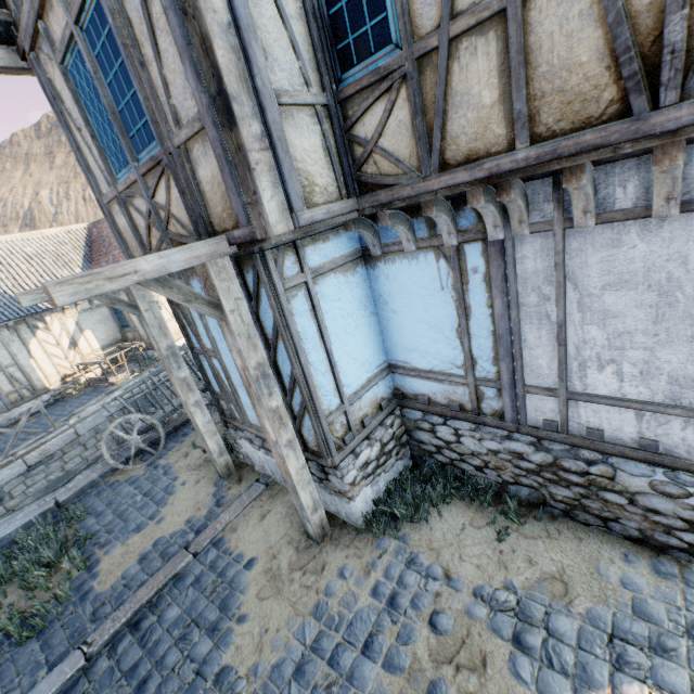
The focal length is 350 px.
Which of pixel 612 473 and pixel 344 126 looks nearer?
pixel 344 126

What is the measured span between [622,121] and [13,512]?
1443cm

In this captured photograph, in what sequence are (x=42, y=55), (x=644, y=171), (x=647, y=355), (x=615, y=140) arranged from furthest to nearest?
1. (x=42, y=55)
2. (x=647, y=355)
3. (x=644, y=171)
4. (x=615, y=140)

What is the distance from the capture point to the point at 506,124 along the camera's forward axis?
2.57m

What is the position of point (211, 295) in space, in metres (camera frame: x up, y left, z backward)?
(0.52, 1.38, -3.54)

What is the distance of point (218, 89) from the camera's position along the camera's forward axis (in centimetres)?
269

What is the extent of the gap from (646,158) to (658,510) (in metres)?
3.28

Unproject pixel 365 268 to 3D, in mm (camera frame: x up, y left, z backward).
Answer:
(1088, -263, -4801)

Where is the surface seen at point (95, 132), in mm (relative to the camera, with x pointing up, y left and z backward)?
(2703, 3168, -4379)

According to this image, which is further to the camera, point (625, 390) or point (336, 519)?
point (336, 519)

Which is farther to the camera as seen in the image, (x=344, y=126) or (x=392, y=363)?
(x=392, y=363)

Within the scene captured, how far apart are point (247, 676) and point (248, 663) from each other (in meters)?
0.11

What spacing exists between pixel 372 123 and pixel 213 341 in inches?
146

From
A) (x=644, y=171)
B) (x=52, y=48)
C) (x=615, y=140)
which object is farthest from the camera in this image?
(x=52, y=48)

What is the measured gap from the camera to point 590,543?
12.8ft

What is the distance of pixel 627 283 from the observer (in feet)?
9.85

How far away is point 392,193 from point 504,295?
1.59m

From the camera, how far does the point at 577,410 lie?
12.4 ft

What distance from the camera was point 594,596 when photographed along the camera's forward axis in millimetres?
3434

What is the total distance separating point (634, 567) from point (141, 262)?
560 centimetres

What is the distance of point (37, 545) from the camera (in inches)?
235

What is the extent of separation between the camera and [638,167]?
2646 mm

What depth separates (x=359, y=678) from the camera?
332 cm
